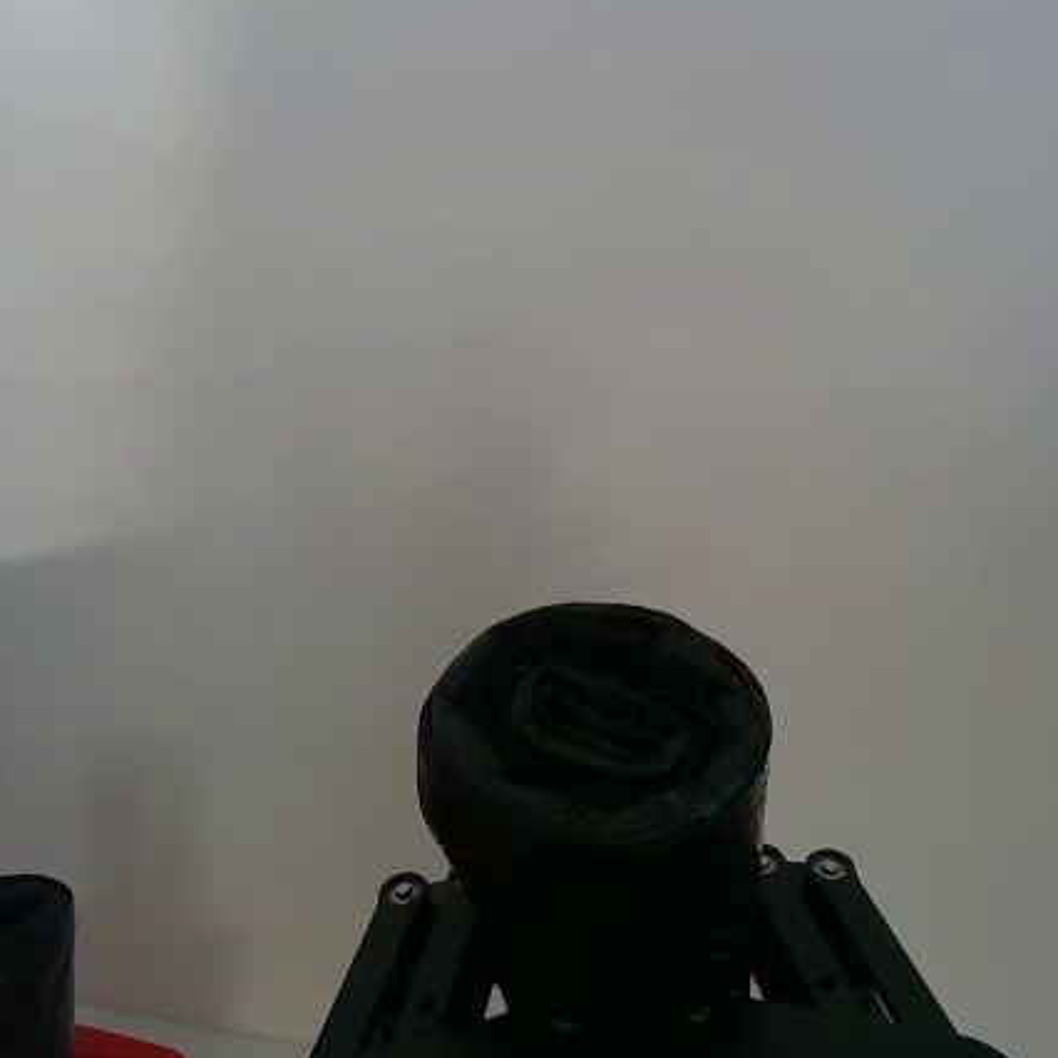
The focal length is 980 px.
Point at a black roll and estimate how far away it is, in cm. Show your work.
Pixel: (594, 736)
Edges: (593, 604), (593, 1019)
Apparent size = 1019 − 604 = 415 px
True size ≈ 5.3 cm
Depth = focal length × true size ÷ apparent size = 980 × 5.3 ÷ 415 = 12.5 cm
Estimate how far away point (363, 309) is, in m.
0.409
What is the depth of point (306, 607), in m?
0.436
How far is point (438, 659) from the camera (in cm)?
43.6
